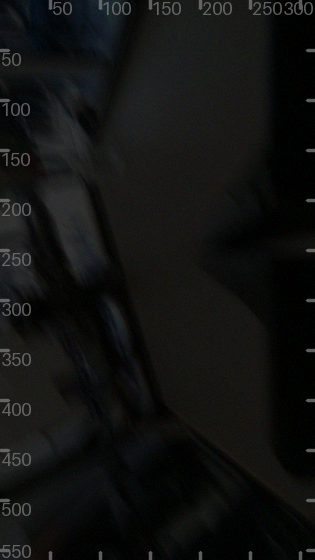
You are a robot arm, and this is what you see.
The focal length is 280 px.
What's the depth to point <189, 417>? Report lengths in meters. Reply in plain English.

Maybe 0.630 m.

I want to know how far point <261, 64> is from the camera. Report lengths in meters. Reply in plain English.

Somewhere near 0.250 m.

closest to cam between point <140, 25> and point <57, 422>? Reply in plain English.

Closer: point <140, 25>

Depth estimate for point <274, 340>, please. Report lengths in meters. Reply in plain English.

Its depth is about 0.035 m.

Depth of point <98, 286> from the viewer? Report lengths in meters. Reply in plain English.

Close to 0.732 m.

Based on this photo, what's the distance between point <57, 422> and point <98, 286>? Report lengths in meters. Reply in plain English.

roughly 2.890 m

